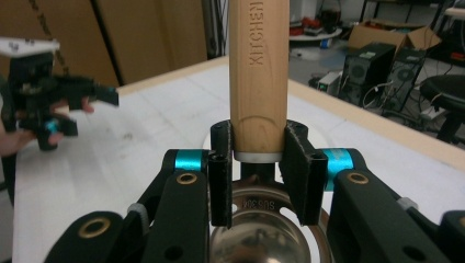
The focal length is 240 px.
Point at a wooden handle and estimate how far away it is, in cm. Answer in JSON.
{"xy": [259, 16], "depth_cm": 9.0}
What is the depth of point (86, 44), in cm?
165.2
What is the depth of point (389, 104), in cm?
156.3
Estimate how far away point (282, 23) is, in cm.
9.2
